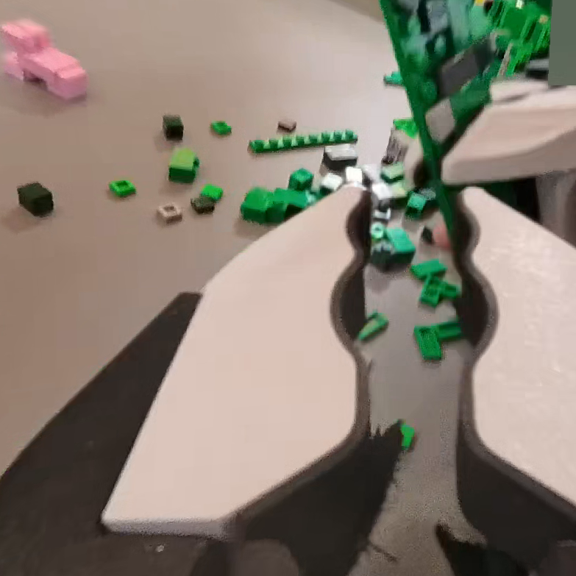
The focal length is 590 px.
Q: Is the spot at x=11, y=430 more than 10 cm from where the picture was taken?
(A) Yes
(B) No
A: A
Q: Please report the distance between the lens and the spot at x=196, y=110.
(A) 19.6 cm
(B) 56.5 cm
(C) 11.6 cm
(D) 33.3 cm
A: D
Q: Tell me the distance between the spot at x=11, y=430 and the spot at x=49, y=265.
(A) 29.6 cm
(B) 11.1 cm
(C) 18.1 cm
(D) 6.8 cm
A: D
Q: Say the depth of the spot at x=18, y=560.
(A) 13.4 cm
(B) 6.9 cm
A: B
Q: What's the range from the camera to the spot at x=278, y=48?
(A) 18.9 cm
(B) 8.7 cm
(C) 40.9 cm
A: C
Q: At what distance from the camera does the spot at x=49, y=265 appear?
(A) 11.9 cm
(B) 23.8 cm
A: B
